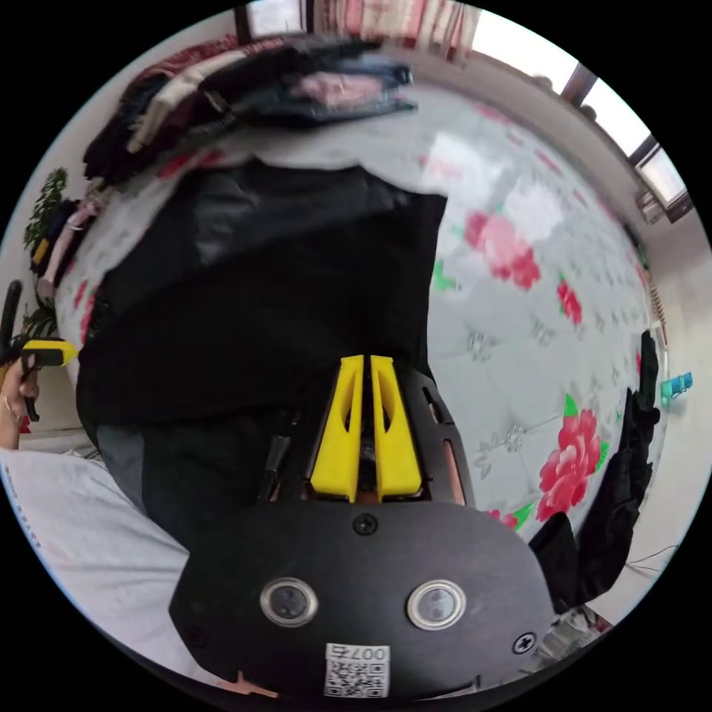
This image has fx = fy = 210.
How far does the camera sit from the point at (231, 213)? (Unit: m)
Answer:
0.191
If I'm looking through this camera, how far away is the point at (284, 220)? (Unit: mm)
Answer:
194
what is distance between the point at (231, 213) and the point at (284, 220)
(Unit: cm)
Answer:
7.9
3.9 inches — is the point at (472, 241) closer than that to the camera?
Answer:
nope
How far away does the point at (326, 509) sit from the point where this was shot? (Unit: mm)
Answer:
47
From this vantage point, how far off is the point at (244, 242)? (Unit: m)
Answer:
0.185
